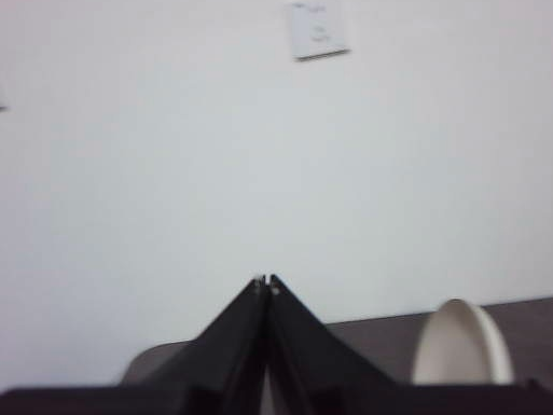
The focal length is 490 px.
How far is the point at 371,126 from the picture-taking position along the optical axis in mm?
815

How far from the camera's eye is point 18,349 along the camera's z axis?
926mm

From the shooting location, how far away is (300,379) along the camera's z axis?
8.3 cm

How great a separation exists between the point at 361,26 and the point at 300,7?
10.3 cm

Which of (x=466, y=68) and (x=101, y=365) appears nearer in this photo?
(x=466, y=68)

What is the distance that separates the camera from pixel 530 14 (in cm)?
77.3

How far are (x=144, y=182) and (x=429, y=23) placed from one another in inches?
21.14

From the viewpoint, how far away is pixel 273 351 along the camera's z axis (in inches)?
4.50

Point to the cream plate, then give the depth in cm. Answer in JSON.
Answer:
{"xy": [460, 345], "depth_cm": 55.6}

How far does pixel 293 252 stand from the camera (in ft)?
2.857

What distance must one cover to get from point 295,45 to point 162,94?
0.770 ft

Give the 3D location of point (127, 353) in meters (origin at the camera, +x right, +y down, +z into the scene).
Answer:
(-0.280, 0.273, 0.926)

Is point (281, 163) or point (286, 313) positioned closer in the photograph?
point (286, 313)

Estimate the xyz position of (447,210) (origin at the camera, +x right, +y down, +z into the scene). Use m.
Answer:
(0.292, 0.005, 0.845)

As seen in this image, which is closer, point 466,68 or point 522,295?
point 466,68

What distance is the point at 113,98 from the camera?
811 millimetres

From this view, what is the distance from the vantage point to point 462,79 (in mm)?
796

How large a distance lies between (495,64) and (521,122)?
105 millimetres
